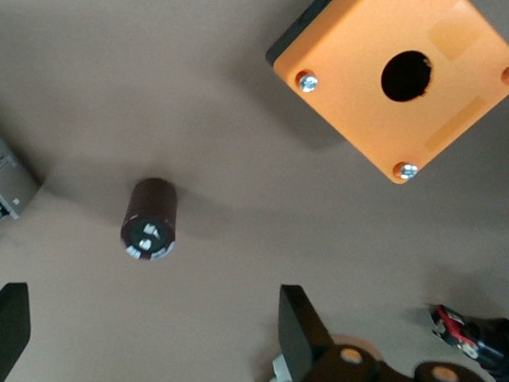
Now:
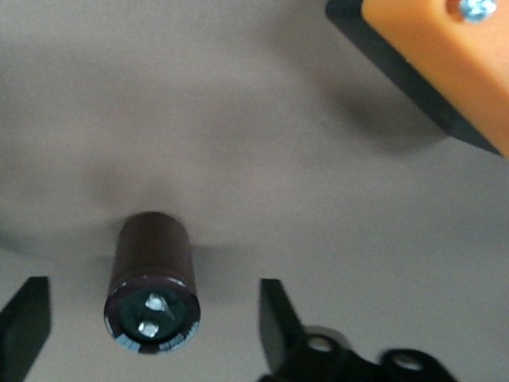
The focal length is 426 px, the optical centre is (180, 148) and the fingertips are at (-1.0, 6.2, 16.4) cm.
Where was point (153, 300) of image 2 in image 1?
[148, 228]
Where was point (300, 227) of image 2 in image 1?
[250, 191]
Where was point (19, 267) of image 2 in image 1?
[68, 208]
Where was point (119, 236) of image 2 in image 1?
[132, 191]
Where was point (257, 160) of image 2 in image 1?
[222, 148]
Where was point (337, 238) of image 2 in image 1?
[275, 200]
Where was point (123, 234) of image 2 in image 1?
[134, 190]
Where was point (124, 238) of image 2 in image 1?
[135, 192]
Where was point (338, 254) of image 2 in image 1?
[276, 211]
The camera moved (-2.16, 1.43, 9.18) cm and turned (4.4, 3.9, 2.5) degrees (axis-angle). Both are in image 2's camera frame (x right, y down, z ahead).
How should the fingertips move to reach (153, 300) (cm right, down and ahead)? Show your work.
Match in image 1: (148, 228)
Lens distortion: small
Corrected for the turn = (148, 228) rotated by (-4.4, -3.9, -2.5) degrees = (122, 265)
Parallax in y = 265 − 300 = -35 px
Pixels from centre = 265 − 148 = 117 px
Depth = (focal length × move down − pixels from centre × move ahead) ÷ parallax = (426 × 1.43 − 117 × 9.18) ÷ (-35) = (609.18 − 1074.06) ÷ (-35) = -464.88 ÷ (-35) = 13.3 cm
Right of the camera = (x − centre x) × depth ÷ focal length = (153 − 180) × 13.3 ÷ 426 = -0.8 cm
Down from the camera = (y − centre y) × depth ÷ focal length = (300 − 148) × 13.3 ÷ 426 = 4.7 cm
From the fingertips = (right, down, depth) − fingertips = (-0.8, 4.7, 13.3) − (-1.0, 6.2, 16.4) = (0.2, -1.5, -3.1) cm
Is that point where the fingertips would close? maybe
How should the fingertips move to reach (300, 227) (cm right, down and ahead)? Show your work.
Match in image 1: (250, 191)
Lens distortion: small
Corrected for the turn = (250, 191) rotated by (-4.4, -3.9, -2.5) degrees = (224, 221)
Parallax in x = 224 − 300 = -76 px
Pixels from centre = 224 − 180 = 44 px
Depth = (focal length × move right − pixels from centre × move ahead) ÷ parallax = (426 × (-2.16) − 44 × 9.18) ÷ (-76) = (-920.16 − 403.92) ÷ (-76) = -1324.08 ÷ (-76) = 17.4 cm
Right of the camera = (x − centre x) × depth ÷ focal length = (300 − 180) × 17.4 ÷ 426 = 4.9 cm
Down from the camera = (y − centre y) × depth ÷ focal length = (227 − 148) × 17.4 ÷ 426 = 3.2 cm
From the fingertips = (right, down, depth) − fingertips = (4.9, 3.2, 17.4) − (-1.0, 6.2, 16.4) = (5.9, -3.0, 1.0) cm
Is that point where the fingertips would close? no
